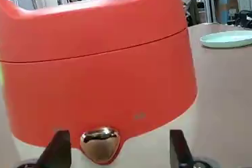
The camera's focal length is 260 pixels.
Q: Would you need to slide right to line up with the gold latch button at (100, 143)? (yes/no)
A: no
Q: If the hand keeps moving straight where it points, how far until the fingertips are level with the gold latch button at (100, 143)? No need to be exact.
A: Counting only the direction the gripper points, the gold latch button at (100, 143) is ahead of the jaw tips by 2 cm.
